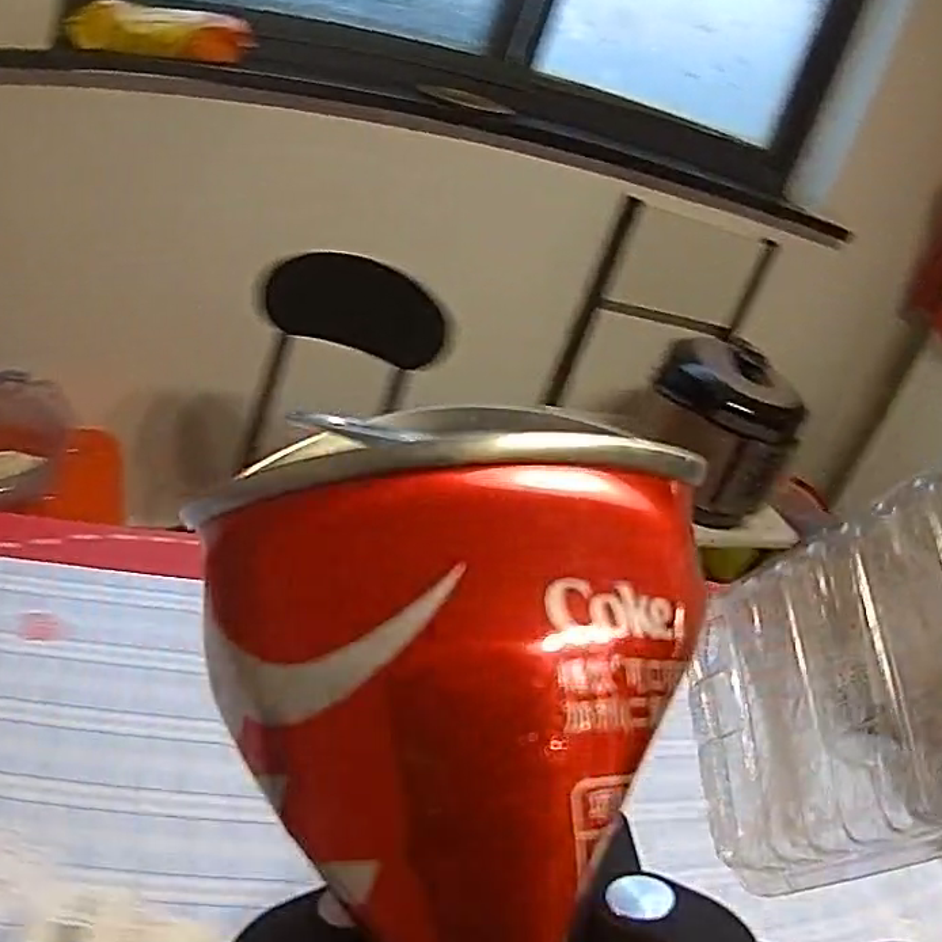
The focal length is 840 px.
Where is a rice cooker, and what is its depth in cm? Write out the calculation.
Position in the image: (725, 402)
Edge pixels: (685, 340), (768, 496)
Size in the image = sqrt((768 - 685)**2 + (496 - 340)**2) = 177 px
Physical size ~ 29.6 cm
Distance from the camera = focal length * physical size / size in the image = 840 * 29.6 / 177 = 140.5 cm
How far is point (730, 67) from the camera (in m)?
1.423
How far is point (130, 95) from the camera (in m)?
1.003
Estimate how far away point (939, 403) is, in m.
1.621
